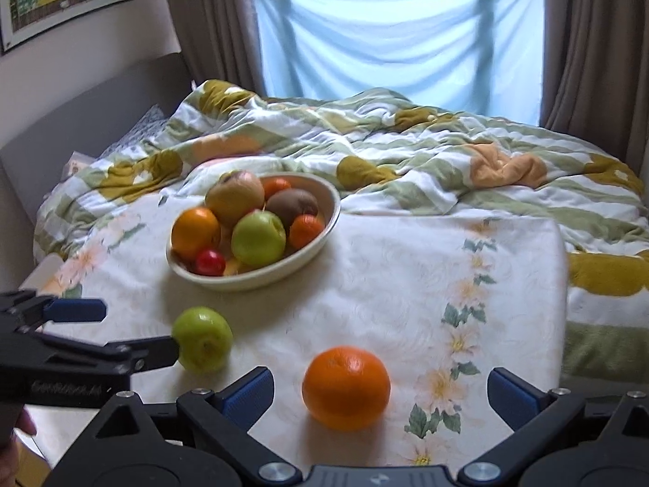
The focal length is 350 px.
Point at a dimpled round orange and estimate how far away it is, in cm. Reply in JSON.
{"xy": [346, 387], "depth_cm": 19.9}
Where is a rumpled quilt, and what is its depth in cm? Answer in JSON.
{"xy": [420, 141], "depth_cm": 97.0}
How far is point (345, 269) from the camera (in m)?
0.332
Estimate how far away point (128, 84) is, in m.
1.072
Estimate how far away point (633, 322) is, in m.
0.373
